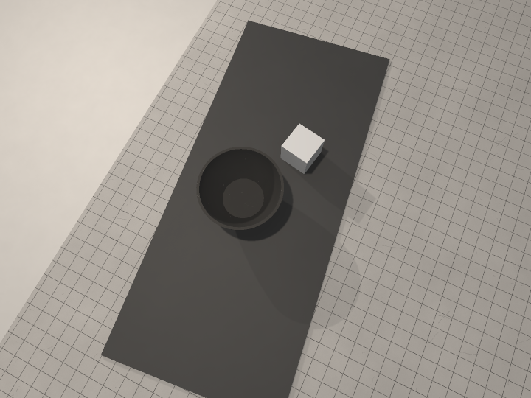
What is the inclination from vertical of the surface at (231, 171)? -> 31°
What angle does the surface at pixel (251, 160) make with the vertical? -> 23°
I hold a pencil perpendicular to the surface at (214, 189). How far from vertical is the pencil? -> 59°
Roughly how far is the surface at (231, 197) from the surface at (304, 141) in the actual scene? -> 4.4 inches
